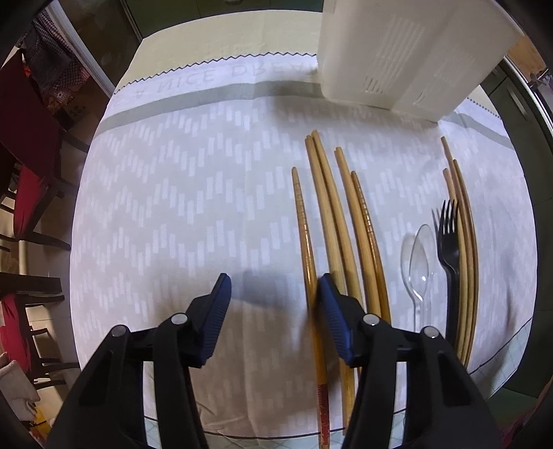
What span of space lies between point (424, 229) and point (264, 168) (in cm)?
12.8

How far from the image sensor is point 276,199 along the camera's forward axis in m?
0.14

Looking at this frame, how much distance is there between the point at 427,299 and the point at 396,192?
85 millimetres

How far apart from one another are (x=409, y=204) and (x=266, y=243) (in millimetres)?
108

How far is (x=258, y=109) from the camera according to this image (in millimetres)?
151

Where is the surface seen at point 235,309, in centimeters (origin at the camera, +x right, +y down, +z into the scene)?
(-2.4, 5.1, 12.3)

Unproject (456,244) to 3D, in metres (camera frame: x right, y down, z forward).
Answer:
(0.150, 0.014, 0.128)

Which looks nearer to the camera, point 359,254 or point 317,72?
point 359,254

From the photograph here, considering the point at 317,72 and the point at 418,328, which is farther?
the point at 317,72

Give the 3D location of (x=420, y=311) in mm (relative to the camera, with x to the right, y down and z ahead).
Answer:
(108, 62, 120)

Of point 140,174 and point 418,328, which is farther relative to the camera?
point 140,174

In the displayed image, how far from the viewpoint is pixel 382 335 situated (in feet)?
0.21

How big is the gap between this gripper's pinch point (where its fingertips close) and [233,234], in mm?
40

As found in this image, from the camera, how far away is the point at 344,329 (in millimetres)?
74

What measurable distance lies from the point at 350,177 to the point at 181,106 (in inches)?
6.08

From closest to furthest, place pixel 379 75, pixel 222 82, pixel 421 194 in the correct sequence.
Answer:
pixel 379 75 < pixel 421 194 < pixel 222 82

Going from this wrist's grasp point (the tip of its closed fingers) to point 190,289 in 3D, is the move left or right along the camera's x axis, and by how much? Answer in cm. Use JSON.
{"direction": "left", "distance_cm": 5.4}

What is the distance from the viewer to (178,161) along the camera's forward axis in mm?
143

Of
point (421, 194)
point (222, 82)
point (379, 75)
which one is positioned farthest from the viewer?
point (222, 82)

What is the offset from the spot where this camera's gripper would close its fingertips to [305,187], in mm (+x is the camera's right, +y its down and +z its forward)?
(21, -61, 7)

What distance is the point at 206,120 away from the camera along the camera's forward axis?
0.492 ft

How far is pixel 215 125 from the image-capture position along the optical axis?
14.9 cm

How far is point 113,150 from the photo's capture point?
148mm

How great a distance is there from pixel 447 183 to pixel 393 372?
0.17 metres

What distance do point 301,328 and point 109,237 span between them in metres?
0.16

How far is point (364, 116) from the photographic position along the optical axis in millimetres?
150

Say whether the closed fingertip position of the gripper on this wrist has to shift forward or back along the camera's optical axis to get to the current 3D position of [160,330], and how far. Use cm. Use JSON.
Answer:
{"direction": "back", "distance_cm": 6.3}
